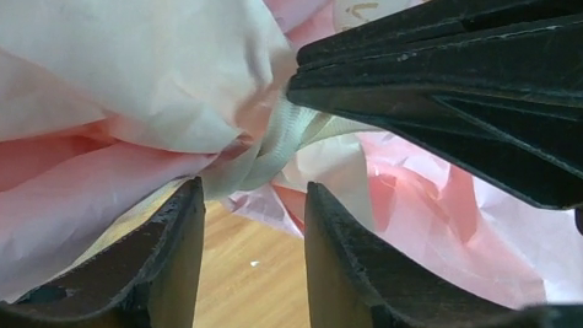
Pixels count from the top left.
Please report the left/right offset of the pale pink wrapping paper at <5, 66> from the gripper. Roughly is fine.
Something like 5 cm to the left.

